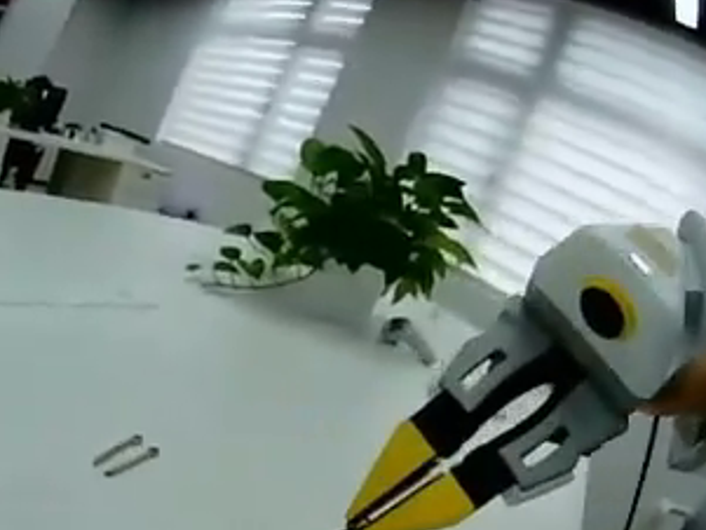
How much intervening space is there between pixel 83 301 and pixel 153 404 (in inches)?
8.21

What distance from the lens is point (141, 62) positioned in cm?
452.1

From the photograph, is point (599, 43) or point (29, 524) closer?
point (29, 524)

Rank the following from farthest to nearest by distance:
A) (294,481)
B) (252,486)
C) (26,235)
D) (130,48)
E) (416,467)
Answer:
(130,48) → (26,235) → (294,481) → (252,486) → (416,467)

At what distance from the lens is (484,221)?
259.3 centimetres

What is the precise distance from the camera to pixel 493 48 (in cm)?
270.8

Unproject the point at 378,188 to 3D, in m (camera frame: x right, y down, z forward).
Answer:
(0.051, -0.145, 0.943)

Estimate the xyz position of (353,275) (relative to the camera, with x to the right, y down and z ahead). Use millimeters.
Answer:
(0, 19, 897)

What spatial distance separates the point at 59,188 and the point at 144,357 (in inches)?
147.03

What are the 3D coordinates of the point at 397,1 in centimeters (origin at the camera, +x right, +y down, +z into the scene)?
(36.8, -182.8, 308.7)

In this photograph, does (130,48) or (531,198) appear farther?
(130,48)

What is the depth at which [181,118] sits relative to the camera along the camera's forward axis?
402.0cm

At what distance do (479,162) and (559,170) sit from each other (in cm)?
44.1

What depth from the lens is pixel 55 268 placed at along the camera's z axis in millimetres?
562

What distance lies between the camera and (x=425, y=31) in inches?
115.90

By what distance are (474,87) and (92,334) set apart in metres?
2.727

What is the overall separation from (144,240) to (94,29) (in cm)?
515.7

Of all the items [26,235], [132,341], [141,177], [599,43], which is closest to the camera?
[132,341]

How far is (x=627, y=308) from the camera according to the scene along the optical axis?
0.167m

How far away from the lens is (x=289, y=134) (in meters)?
3.398

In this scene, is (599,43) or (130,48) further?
(130,48)

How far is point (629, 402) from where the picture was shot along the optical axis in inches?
7.39

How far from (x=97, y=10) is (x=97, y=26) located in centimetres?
20.8
